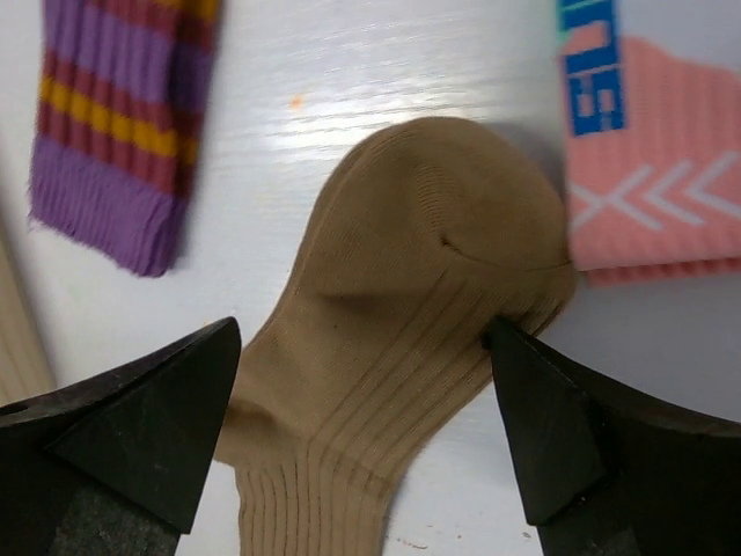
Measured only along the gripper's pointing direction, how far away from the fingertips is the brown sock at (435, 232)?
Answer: approximately 1.7 centimeters
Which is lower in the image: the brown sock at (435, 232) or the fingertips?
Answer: the fingertips
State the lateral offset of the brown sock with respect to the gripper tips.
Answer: right by 2.2 centimeters
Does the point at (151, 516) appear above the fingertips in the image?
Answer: no
